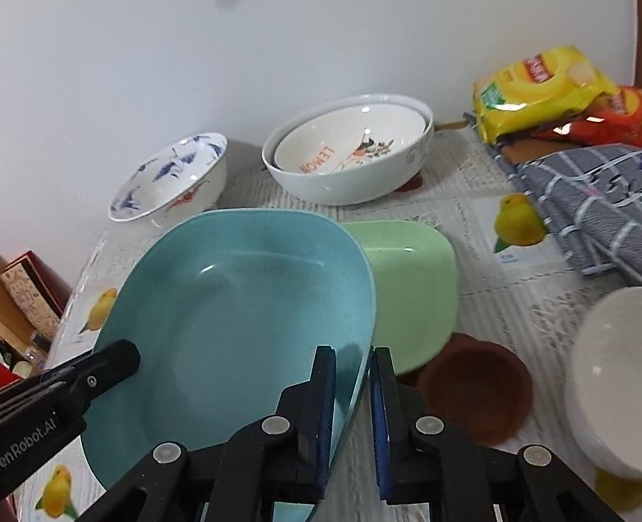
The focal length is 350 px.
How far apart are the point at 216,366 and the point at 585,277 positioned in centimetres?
27.9

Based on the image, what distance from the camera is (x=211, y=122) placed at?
46.0cm

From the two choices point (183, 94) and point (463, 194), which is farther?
point (183, 94)

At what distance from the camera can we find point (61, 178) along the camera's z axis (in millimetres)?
494

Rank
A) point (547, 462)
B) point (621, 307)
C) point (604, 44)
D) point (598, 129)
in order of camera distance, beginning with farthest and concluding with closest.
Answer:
1. point (604, 44)
2. point (598, 129)
3. point (621, 307)
4. point (547, 462)

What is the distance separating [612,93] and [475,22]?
0.669ft

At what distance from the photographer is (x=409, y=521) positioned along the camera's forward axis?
162mm

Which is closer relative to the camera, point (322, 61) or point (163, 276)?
point (163, 276)

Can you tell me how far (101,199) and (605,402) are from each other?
71.9cm

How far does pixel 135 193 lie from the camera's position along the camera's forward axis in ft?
1.455

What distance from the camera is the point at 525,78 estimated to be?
12.80 inches

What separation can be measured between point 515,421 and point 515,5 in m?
0.495

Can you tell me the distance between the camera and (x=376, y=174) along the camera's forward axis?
0.315 metres

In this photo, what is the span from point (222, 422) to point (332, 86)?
1.397 ft

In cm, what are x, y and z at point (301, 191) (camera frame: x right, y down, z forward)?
(-2.1, -7.0, 35.1)

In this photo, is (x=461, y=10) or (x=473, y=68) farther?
(x=473, y=68)

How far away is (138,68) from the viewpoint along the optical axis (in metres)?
0.389

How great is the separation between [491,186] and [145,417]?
0.367 m

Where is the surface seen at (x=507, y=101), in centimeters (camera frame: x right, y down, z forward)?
(21.0, -18.6, 33.2)

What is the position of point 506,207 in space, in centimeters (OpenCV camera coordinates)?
(17.7, -5.3, 30.1)

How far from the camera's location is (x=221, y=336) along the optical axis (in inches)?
6.58

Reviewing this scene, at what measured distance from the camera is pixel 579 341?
150mm

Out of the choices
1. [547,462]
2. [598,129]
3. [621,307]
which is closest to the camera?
[547,462]
